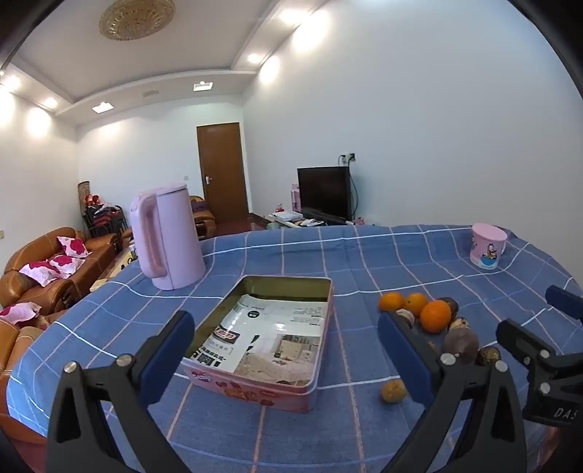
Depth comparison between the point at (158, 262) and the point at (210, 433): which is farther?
point at (158, 262)
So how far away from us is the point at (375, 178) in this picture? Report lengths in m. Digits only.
1.54
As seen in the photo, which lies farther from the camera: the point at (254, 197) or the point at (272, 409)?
point at (254, 197)
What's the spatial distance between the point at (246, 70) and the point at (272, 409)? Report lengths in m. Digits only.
4.13
